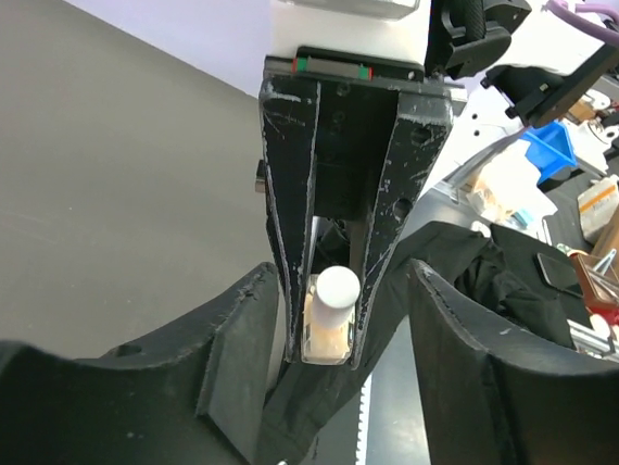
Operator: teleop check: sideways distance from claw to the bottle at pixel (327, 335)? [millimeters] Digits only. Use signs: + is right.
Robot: -5
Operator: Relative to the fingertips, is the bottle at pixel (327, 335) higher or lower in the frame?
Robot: lower
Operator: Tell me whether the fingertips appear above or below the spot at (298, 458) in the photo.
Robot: above
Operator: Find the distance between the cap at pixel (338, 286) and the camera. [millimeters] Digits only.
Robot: 145
